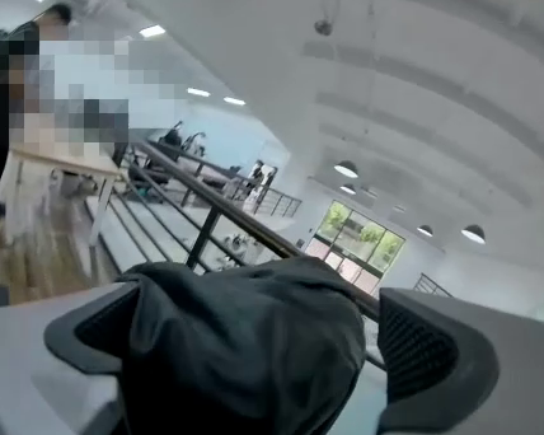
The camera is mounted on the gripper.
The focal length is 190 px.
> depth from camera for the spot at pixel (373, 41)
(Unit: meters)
1.878
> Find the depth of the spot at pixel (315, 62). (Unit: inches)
114.0
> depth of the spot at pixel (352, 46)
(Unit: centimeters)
215.4
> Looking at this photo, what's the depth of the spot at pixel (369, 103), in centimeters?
328.7
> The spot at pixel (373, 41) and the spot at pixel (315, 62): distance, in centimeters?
127.1
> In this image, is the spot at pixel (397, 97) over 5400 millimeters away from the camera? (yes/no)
No
